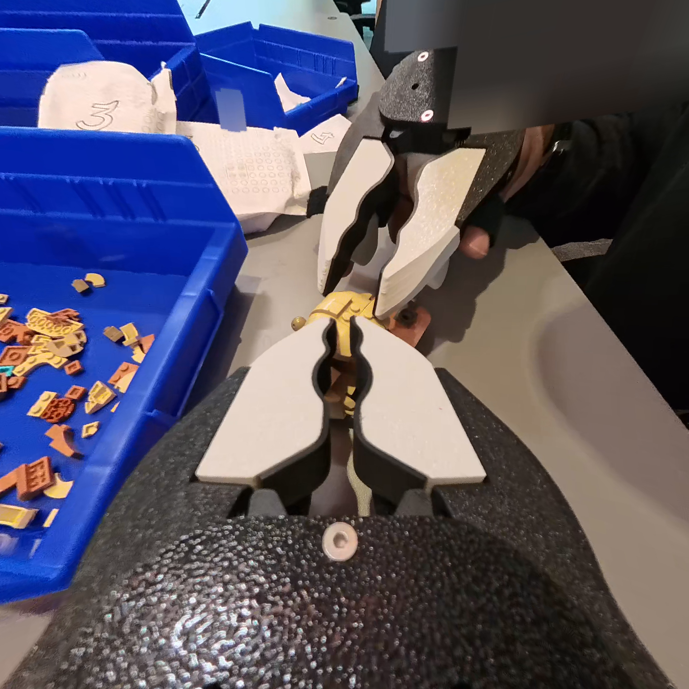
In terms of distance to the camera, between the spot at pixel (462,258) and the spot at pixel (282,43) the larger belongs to the spot at pixel (282,43).
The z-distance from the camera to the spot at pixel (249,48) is 64 centimeters.
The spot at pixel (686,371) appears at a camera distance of 19 centimeters.
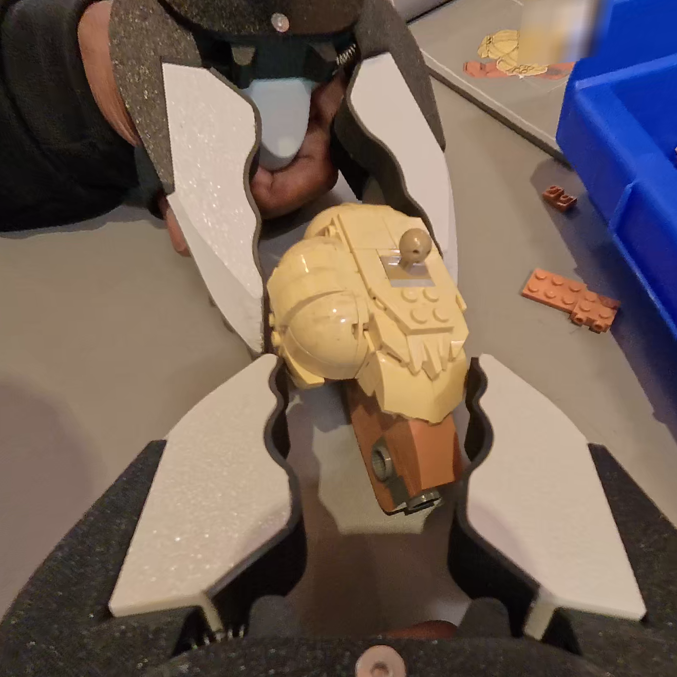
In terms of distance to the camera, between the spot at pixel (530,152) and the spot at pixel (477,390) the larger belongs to the spot at pixel (530,152).
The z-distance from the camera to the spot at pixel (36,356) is 24 centimeters.
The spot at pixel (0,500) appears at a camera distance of 19 centimeters.
